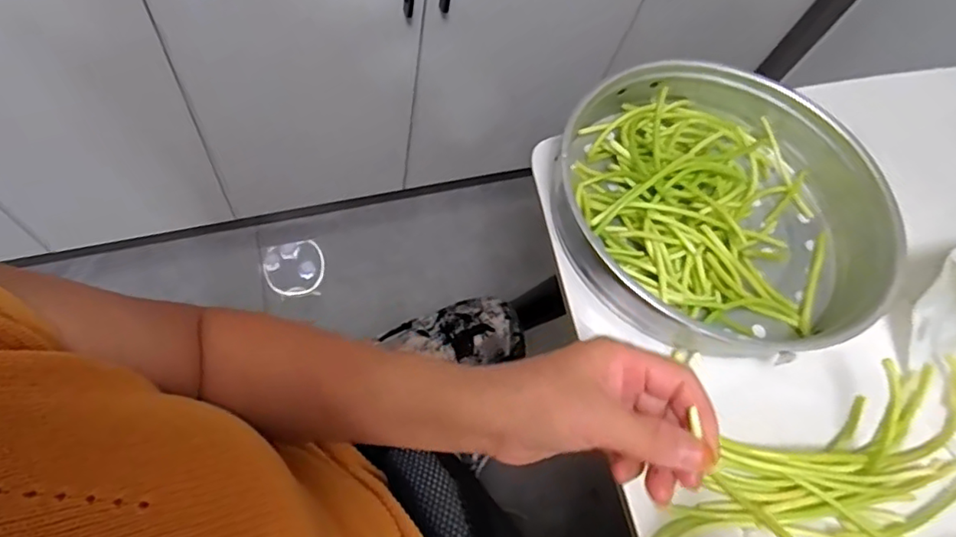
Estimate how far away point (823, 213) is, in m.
0.449
